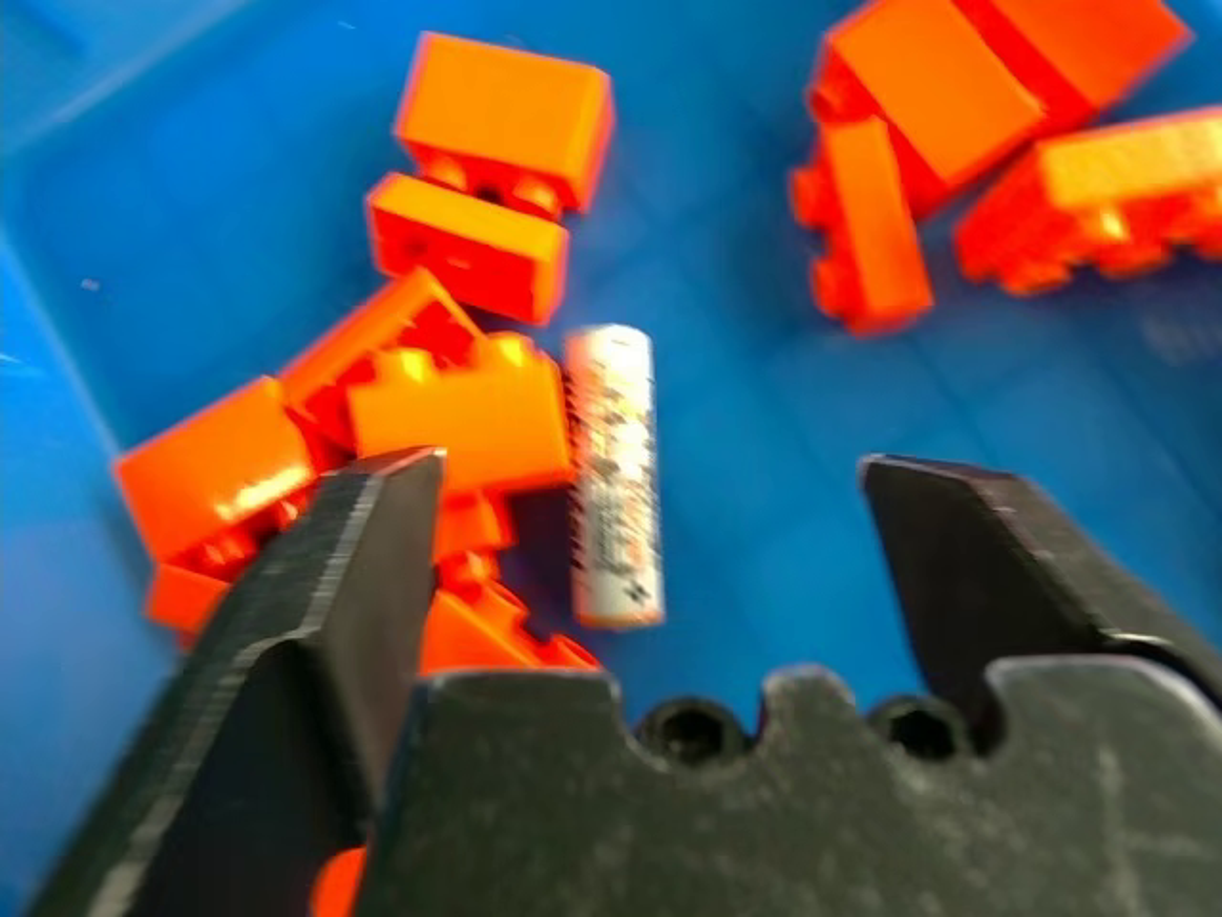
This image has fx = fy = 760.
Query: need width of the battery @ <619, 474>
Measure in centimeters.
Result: 1.3 centimeters.
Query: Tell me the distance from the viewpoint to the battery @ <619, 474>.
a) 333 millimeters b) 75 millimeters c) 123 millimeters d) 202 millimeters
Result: c
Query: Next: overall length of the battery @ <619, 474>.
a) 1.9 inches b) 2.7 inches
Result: a
